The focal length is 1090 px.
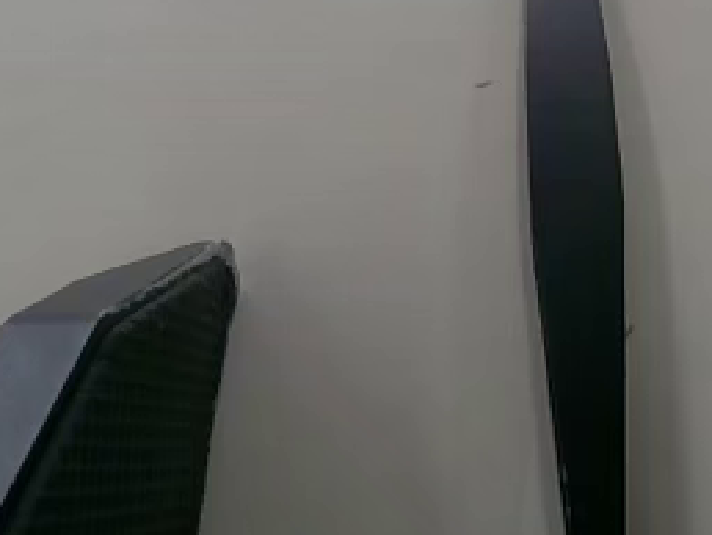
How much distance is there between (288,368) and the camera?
0.335 feet

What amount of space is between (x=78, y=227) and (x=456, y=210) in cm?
3.7

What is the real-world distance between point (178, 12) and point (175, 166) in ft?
0.068

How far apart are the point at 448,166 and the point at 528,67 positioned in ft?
0.048

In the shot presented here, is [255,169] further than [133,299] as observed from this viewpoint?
Yes

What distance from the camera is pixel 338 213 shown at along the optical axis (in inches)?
4.35

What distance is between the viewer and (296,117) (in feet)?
0.375

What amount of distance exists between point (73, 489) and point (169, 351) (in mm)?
17

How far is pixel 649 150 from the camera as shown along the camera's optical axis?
0.113 metres

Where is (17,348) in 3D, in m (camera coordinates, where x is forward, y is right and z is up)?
(0.075, -0.022, -0.005)

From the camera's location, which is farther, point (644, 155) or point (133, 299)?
point (644, 155)

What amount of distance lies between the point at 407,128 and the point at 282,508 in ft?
0.138

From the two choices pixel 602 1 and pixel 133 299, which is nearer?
pixel 133 299

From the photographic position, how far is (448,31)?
121mm

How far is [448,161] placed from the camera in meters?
0.113

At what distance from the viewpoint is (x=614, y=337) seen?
9.8 cm

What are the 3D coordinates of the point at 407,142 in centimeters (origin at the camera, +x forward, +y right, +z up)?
(11.4, 0.5, 1.3)

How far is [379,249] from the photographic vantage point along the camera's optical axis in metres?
0.109

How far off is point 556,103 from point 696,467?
0.040 m

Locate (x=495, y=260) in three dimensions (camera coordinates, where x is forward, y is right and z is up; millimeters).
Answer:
(107, 14, 1)

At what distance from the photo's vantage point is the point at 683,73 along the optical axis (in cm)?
11.8
